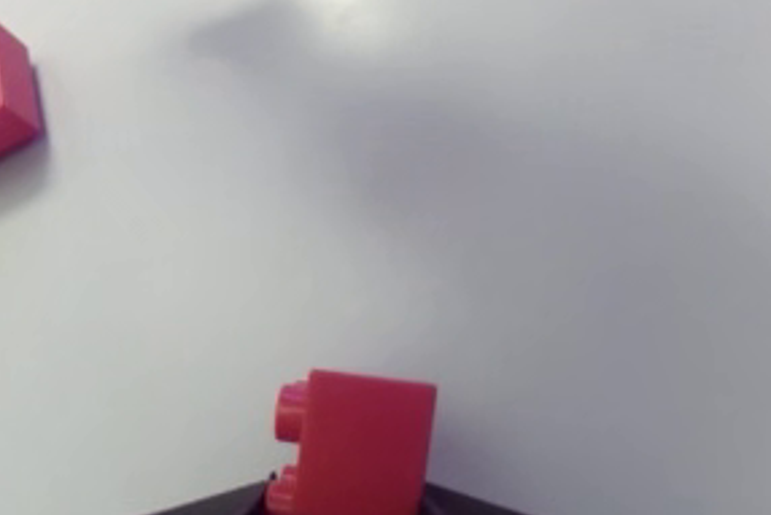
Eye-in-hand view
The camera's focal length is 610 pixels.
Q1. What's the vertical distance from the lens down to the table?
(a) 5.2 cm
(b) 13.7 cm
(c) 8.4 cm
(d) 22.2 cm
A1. b

